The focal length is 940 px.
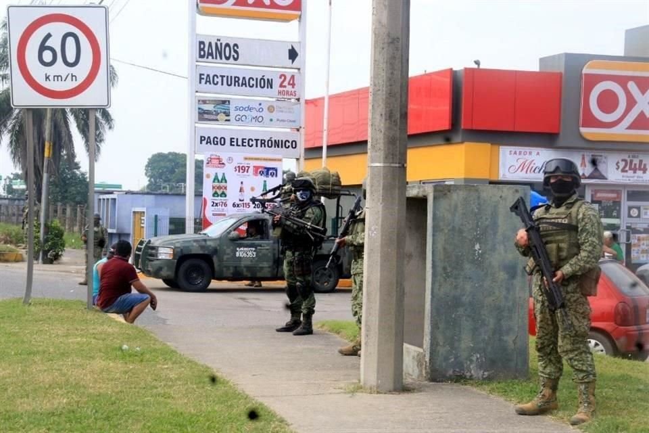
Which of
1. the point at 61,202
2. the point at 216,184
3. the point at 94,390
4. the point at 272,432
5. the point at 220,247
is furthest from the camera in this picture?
the point at 61,202

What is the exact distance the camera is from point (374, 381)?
7176mm

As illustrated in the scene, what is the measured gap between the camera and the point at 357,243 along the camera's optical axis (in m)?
9.17

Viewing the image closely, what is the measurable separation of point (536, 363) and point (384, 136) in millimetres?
3150

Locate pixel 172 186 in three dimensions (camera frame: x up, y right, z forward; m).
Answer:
(2.41, -12.20, 75.31)

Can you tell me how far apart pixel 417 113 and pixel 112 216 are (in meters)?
17.6

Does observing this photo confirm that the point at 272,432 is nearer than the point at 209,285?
Yes

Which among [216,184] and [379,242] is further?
[216,184]

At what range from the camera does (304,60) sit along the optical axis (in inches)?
948

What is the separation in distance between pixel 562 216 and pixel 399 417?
5.86ft

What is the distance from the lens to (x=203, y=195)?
2333 centimetres

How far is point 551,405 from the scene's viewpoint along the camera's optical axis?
667 centimetres

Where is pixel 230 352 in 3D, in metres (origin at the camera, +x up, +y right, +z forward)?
(-1.36, -0.93, 9.37)

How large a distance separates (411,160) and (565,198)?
18.9m

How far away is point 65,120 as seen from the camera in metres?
40.7

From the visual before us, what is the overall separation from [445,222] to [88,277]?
530cm

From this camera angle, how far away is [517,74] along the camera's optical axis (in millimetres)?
22797

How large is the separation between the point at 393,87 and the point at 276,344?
398cm

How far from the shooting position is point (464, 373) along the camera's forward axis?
7777 millimetres

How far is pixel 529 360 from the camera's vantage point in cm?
809

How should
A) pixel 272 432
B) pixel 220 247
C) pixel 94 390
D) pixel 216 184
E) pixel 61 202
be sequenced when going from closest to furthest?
pixel 272 432 < pixel 94 390 < pixel 220 247 < pixel 216 184 < pixel 61 202

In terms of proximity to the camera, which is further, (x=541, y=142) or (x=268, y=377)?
(x=541, y=142)

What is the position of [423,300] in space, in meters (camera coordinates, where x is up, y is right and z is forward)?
(-0.79, 0.92, 8.79)
